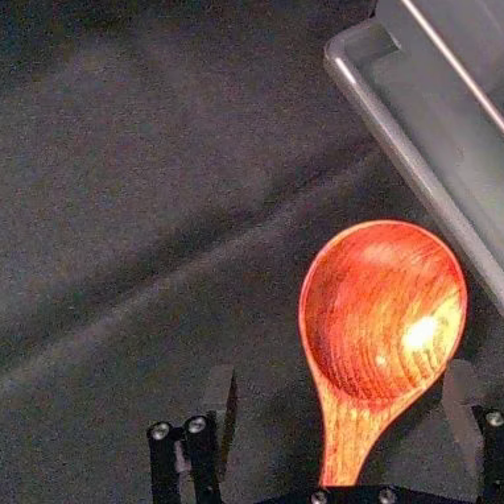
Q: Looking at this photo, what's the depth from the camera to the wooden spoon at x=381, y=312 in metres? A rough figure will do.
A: 0.19
